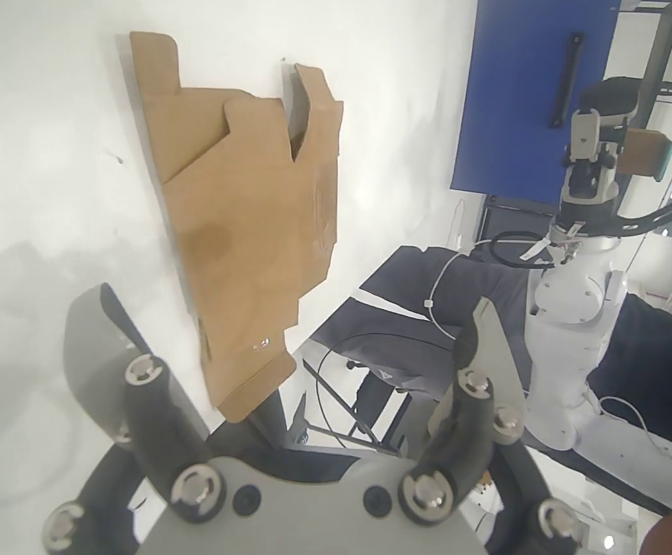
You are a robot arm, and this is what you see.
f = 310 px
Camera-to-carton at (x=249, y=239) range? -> 191 millimetres
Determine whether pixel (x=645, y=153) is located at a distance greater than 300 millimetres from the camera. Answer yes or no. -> yes
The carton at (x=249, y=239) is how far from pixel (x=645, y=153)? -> 791 millimetres
